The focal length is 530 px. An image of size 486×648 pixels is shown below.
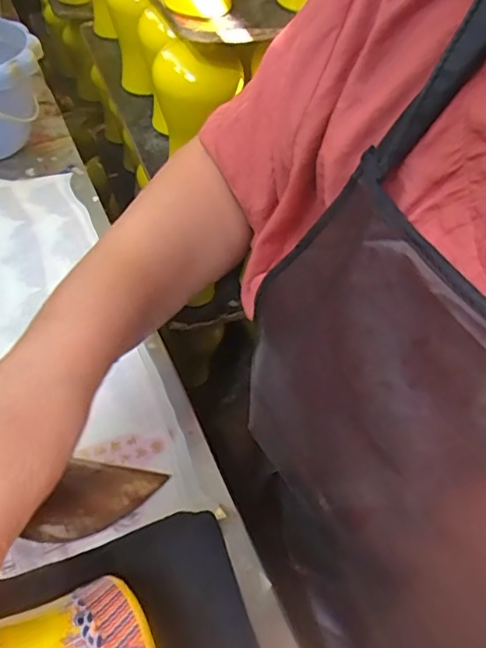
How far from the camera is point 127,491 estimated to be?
9.85 inches

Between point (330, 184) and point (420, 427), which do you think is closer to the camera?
point (420, 427)

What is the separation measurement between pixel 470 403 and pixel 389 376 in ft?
0.11

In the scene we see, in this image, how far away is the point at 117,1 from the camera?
0.69 metres

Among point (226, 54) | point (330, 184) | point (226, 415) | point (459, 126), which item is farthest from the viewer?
point (226, 54)

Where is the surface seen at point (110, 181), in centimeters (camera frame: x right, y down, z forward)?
(-27.7, -29.9, 108.6)

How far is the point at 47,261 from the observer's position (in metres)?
0.48

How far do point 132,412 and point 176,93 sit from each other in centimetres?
38.1

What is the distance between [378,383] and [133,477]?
0.401 feet

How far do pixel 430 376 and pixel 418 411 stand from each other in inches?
0.59

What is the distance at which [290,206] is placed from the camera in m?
0.30

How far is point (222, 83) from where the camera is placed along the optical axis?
1.889ft

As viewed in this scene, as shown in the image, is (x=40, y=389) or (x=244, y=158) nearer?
(x=40, y=389)

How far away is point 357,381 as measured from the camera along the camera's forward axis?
0.24m

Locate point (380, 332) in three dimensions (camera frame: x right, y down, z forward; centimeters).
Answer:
(5.7, 0.3, 22.8)

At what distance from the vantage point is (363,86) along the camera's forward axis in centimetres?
23.4

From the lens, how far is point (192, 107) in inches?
23.79

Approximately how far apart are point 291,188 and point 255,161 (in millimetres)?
48

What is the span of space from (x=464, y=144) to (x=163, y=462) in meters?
0.28

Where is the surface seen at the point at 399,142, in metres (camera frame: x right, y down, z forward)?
(0.065, -0.075, 0.215)

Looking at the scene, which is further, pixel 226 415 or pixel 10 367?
pixel 226 415

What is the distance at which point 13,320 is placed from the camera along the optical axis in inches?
17.26

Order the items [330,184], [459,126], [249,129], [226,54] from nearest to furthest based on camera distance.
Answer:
[459,126]
[330,184]
[249,129]
[226,54]
